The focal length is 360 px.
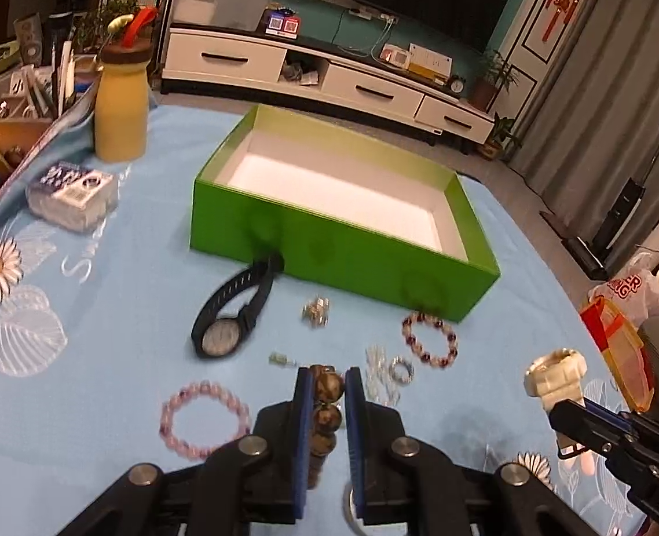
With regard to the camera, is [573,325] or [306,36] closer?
[573,325]

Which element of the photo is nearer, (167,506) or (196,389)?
(167,506)

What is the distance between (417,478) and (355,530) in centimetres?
16.1

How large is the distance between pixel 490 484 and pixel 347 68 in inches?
77.93

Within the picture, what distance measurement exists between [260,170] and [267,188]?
4.2 cm

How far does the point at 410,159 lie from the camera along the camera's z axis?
439 millimetres

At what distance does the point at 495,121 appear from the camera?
2302 mm

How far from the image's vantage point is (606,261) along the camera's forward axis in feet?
5.89

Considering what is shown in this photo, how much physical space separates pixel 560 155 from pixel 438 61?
113.4cm

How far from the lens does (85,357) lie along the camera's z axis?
19.7 cm

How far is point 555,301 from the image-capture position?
456 mm

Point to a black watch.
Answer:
[234,308]

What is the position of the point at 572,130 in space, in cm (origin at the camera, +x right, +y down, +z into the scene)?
(177.2, -103.0, 202.0)

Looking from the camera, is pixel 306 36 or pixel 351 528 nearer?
pixel 351 528

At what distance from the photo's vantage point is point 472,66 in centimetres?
204.9

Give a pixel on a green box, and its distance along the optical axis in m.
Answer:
(327, 244), 0.288 m

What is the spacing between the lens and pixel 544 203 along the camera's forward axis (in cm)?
231.3

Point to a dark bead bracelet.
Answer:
(328, 389)

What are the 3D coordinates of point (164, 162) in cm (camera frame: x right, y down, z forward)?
(-19.7, -12.9, 38.2)

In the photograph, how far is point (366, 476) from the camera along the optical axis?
0.232 ft
